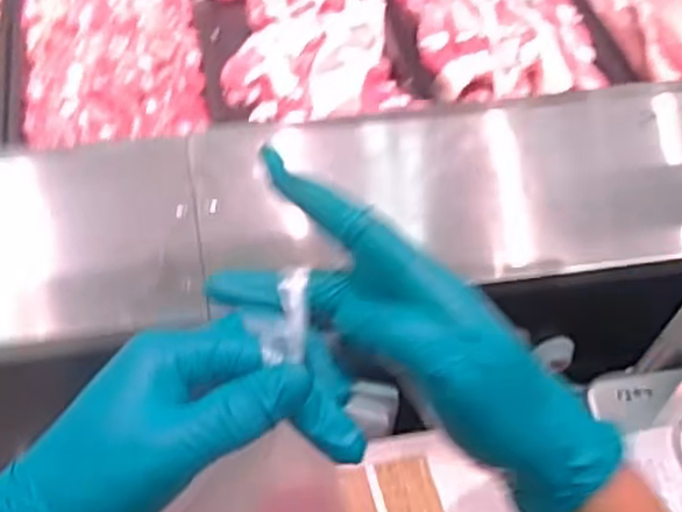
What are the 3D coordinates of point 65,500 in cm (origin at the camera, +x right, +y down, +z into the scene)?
(-10.4, 9.2, 29.8)

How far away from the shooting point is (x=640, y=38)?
1318 millimetres

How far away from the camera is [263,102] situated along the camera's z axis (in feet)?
4.15

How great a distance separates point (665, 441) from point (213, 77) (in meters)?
0.85

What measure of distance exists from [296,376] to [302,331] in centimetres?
6.3

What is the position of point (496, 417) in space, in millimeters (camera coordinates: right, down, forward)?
(61, 65, 335)

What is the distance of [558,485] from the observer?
13.61 inches

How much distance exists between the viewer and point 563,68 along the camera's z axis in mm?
1267

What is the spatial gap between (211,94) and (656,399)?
0.80 m

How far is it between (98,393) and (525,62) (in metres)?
1.09

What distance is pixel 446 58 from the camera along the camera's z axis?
1.27 meters

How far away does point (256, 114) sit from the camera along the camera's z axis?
1258 mm

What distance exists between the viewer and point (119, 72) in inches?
49.10

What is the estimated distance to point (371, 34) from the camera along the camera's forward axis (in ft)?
4.46

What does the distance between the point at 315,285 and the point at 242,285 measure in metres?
0.03

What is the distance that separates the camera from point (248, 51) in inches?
50.50

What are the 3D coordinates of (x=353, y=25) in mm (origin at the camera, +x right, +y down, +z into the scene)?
(13, -362, 1366)
